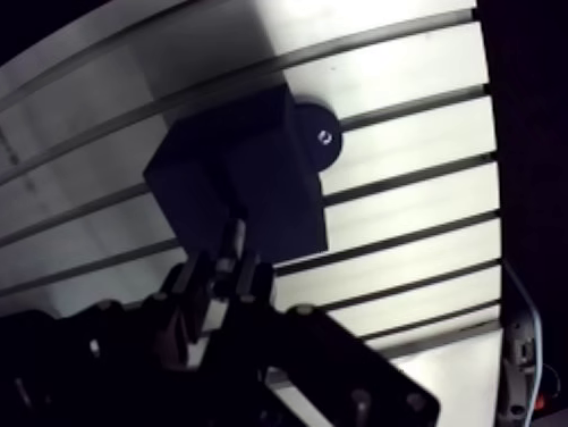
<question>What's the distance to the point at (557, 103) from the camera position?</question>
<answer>Close to 1.197 m.</answer>
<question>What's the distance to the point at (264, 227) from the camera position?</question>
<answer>Close to 0.223 m.</answer>
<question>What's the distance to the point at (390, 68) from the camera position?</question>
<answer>Close to 0.245 m.</answer>
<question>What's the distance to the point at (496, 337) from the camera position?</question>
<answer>Close to 0.364 m.</answer>
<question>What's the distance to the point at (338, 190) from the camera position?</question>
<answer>Close to 0.292 m.</answer>
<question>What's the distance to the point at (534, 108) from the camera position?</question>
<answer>Close to 1.210 m.</answer>
